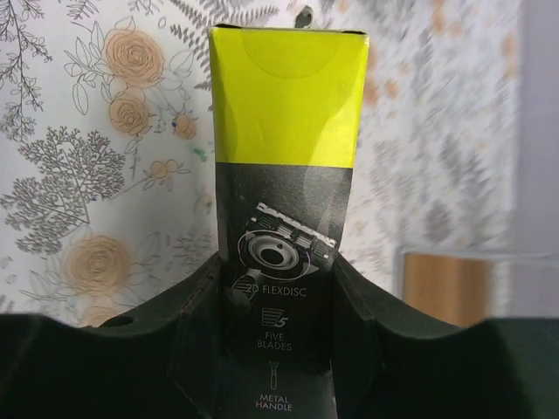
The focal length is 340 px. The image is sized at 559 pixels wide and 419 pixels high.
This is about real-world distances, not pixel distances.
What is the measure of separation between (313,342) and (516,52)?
674 mm

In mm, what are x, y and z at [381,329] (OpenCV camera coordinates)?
(19, 22, 66)

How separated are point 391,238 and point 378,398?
1.115 feet

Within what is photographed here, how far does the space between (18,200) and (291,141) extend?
18.9cm

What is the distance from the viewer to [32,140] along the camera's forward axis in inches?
8.19

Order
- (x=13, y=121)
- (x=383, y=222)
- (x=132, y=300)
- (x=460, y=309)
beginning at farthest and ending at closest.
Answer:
(x=460, y=309)
(x=383, y=222)
(x=132, y=300)
(x=13, y=121)

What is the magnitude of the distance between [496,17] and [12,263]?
69.0 centimetres

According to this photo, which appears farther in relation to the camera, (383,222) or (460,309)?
(460,309)

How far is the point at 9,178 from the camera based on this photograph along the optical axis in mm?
201

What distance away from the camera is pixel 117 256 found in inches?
9.20

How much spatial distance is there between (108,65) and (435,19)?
41.2cm

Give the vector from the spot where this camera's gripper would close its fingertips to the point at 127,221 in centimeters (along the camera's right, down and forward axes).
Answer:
(-10.4, -1.4, 8.8)

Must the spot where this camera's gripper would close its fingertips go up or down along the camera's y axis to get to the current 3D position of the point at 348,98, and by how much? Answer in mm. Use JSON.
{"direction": "up", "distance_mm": 55}

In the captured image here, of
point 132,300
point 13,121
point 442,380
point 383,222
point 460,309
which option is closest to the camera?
point 442,380

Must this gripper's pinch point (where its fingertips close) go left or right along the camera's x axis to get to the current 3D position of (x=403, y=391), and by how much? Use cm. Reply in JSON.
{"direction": "right", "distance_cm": 2.2}

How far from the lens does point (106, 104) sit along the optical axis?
231mm

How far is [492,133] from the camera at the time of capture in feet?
1.712

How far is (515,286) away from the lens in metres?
0.545

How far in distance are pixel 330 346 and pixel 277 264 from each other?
37mm

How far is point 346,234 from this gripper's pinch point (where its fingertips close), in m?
0.213

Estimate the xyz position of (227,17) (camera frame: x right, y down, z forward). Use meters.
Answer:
(-0.043, -0.161, 0.280)

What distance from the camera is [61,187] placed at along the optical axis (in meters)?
0.216

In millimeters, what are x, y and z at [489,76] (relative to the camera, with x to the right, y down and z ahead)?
(322, -210, 520)

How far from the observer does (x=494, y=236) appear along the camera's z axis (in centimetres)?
52.2

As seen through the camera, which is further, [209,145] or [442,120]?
[442,120]

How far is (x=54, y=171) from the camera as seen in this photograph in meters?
0.214

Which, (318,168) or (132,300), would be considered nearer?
(318,168)
